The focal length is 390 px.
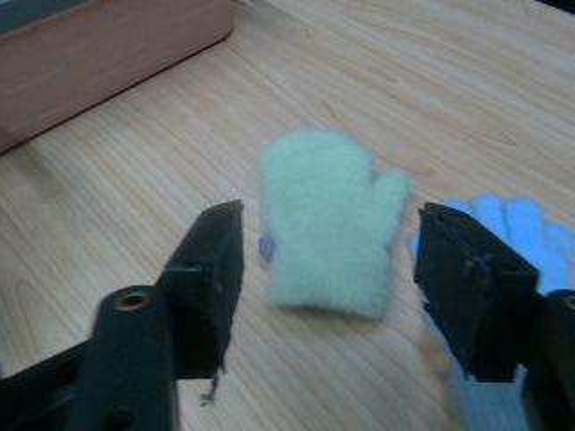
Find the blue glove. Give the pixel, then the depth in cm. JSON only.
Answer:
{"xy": [527, 227], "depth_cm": 21.2}

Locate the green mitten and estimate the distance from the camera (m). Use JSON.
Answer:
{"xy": [326, 219], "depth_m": 0.206}

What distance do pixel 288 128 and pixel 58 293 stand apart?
0.574 feet

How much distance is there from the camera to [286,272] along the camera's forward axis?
0.195m

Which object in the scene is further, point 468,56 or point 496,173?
point 468,56

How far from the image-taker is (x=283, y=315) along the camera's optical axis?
7.90 inches

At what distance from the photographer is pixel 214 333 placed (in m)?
0.076

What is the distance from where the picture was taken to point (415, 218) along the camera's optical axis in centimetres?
23.2

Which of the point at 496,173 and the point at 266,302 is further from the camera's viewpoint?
the point at 496,173

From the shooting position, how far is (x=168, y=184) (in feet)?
0.825

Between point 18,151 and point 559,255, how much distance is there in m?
0.343

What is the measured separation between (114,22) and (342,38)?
0.183m

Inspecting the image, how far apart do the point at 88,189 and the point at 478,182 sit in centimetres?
24.9

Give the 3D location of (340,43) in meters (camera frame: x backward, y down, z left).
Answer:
(-0.333, -0.147, -0.046)

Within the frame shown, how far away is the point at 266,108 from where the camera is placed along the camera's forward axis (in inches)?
11.39

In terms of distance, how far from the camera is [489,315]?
0.233 ft

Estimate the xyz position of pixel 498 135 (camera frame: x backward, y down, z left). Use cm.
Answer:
(-26.8, -5.6, -14.7)

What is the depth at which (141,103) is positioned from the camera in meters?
0.297

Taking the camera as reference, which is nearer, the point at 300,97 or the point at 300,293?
the point at 300,293

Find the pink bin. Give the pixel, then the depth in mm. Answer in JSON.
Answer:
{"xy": [76, 54], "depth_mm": 258}
